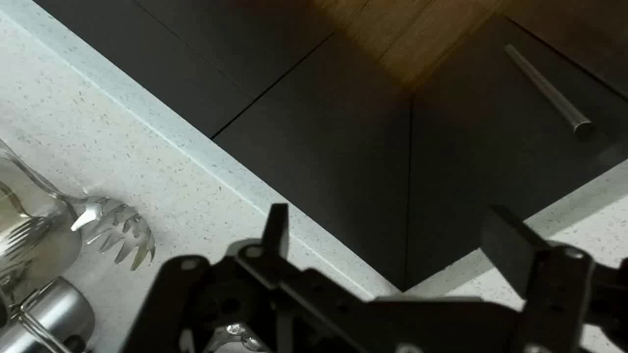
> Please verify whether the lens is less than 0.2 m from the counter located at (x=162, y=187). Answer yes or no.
No
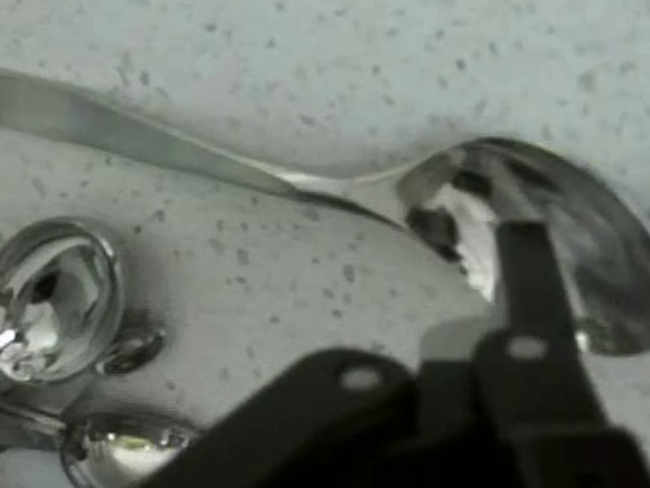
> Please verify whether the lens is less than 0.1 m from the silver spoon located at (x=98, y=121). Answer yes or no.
No
